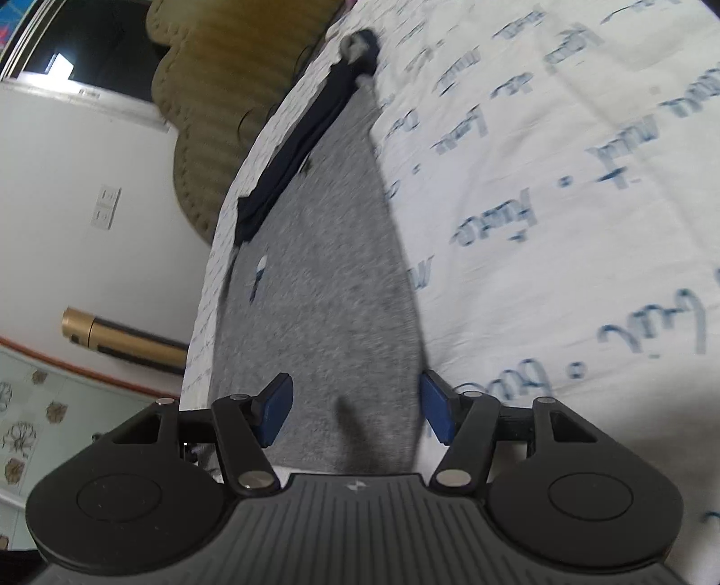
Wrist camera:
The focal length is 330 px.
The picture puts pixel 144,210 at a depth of 109.4 cm.
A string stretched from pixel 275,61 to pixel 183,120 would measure 43.4 cm.
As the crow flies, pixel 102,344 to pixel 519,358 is 132.5 cm.
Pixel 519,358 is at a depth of 10.5 cm.
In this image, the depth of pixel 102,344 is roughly 97.4 cm.
